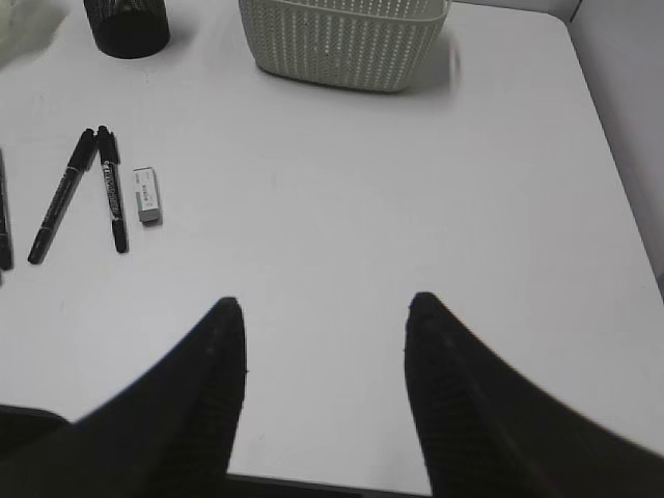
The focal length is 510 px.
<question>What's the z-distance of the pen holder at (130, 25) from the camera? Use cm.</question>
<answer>50.4 cm.</answer>
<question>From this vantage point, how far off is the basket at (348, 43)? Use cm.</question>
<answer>Depth: 46.3 cm.</answer>
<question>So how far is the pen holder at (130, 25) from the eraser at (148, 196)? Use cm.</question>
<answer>That's roughly 21.3 cm.</answer>
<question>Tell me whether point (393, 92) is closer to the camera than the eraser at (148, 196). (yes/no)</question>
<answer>No.</answer>
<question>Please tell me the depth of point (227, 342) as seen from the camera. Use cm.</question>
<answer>Around 9.9 cm.</answer>
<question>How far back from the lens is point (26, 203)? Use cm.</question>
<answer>Estimated at 39.9 cm.</answer>
